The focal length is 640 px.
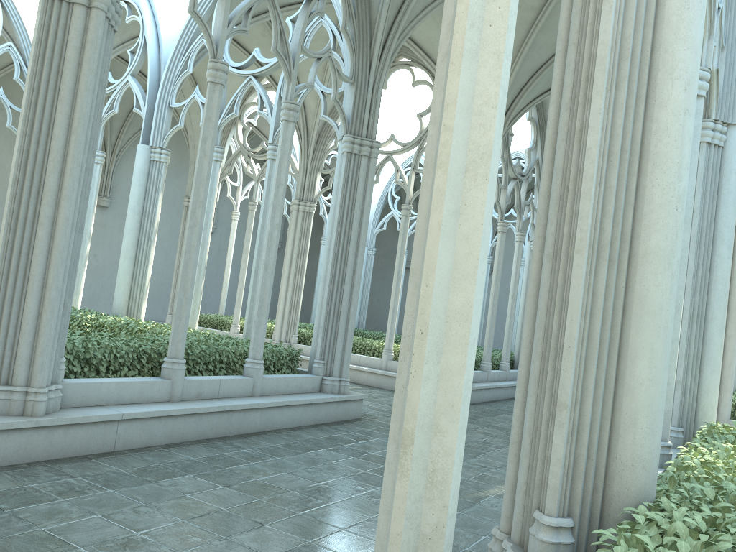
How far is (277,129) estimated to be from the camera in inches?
408

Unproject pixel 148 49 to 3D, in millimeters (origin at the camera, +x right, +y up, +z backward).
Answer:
(-4156, 4292, -12063)

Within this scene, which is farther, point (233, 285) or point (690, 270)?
point (233, 285)

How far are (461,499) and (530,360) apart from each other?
10.1 feet

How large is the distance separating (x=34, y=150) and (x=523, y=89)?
10246 millimetres

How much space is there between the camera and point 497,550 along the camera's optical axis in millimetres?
3070

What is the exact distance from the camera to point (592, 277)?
2.77 m

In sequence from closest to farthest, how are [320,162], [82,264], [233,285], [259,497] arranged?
[259,497] < [82,264] < [320,162] < [233,285]

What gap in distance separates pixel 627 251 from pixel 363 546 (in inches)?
105

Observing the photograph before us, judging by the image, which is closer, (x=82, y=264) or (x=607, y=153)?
(x=607, y=153)

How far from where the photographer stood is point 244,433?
7290 mm

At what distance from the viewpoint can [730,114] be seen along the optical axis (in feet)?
22.3

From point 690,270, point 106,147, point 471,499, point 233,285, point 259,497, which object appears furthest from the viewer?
point 233,285

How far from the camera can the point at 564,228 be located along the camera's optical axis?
114 inches

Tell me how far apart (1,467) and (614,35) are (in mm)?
5131

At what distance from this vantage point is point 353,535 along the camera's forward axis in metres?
4.45

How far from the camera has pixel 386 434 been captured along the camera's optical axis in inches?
331

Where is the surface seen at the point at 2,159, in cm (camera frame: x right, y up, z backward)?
(-999, 319, -1742)

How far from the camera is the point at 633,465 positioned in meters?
2.76

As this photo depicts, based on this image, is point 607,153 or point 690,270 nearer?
point 607,153

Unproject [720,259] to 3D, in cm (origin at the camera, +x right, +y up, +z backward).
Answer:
(373, 17, -675)

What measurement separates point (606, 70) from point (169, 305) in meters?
16.1

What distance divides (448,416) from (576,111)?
1962 mm
